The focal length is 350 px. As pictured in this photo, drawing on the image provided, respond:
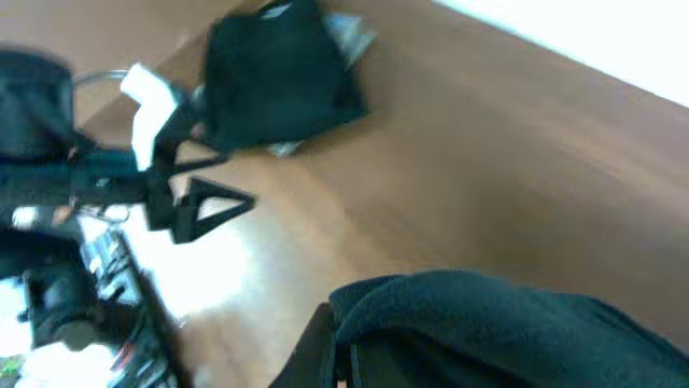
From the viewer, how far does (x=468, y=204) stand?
0.479 meters

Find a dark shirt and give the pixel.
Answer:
[506,324]

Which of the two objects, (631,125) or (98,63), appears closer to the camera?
(631,125)

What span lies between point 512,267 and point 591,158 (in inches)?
7.39

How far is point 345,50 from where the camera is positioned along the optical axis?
0.665 metres

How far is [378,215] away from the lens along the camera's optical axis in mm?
509

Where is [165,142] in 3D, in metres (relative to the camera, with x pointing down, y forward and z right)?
(-0.047, 0.331, -0.167)

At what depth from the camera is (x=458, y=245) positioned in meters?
0.457

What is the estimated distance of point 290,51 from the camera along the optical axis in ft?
1.991

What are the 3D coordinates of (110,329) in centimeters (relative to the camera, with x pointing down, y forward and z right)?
(17.6, 44.6, -29.8)

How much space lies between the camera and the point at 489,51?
594 mm

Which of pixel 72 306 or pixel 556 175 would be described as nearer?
pixel 72 306

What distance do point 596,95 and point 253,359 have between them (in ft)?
1.992

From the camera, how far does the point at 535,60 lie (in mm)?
559

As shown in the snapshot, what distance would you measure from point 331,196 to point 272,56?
0.896 feet

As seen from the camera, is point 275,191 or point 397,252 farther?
point 275,191

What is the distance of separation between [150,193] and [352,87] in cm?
40.1

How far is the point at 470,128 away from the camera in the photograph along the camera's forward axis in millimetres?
535
